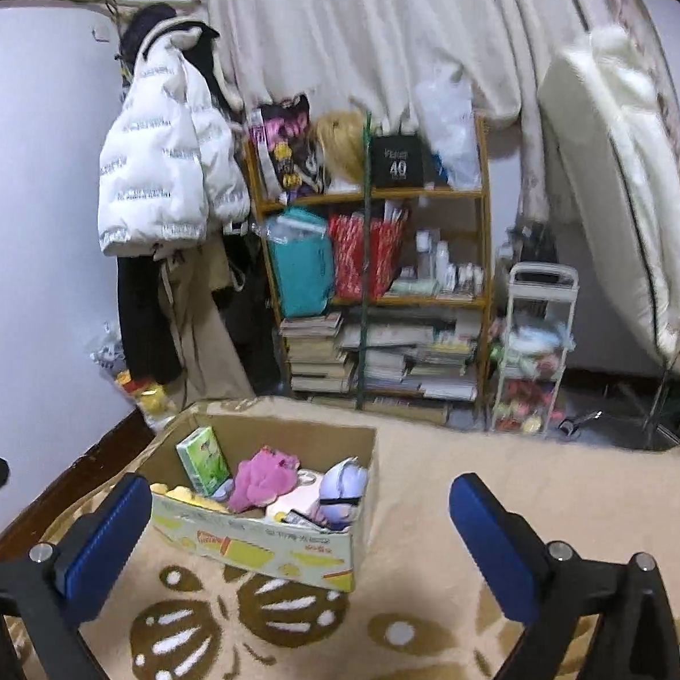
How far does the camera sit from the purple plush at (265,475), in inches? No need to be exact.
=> 14
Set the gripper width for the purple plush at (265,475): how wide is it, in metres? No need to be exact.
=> 0.05
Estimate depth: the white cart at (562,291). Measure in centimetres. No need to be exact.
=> 68
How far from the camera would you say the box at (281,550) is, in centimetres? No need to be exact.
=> 29
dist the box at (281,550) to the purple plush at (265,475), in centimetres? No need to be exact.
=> 9
